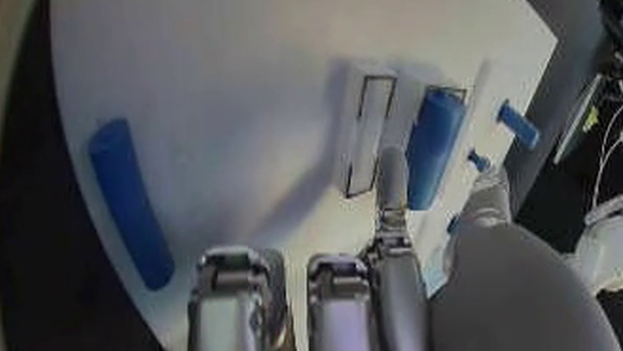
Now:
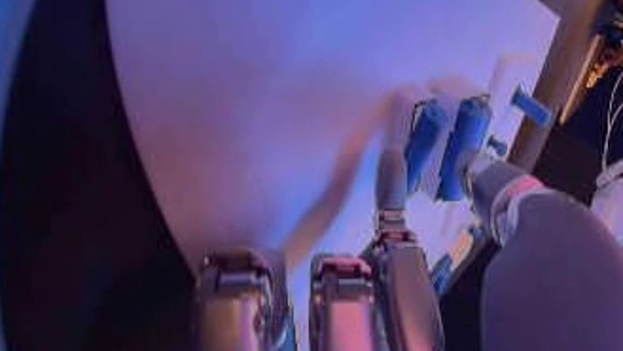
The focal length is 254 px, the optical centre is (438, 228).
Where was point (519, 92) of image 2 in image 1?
[507, 106]
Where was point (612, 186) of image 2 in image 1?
[601, 225]
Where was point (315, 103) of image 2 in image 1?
[246, 54]
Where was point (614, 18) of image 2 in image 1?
[614, 56]
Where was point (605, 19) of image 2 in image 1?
[605, 57]
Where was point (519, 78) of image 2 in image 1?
[508, 93]
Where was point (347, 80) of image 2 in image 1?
[287, 35]
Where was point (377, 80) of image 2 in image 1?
[326, 44]
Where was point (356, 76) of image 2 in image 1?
[299, 33]
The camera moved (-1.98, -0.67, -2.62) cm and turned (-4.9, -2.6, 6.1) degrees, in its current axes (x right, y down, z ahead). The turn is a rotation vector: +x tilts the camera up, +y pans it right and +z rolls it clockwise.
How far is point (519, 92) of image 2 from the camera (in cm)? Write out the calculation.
In image 1: (507, 106)
Lens distortion: too large to triangulate
Depth by eye ≈ 24.6 cm
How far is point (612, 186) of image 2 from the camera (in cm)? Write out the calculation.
In image 1: (601, 225)
Lens distortion: too large to triangulate
Depth by eye ≈ 35.2 cm
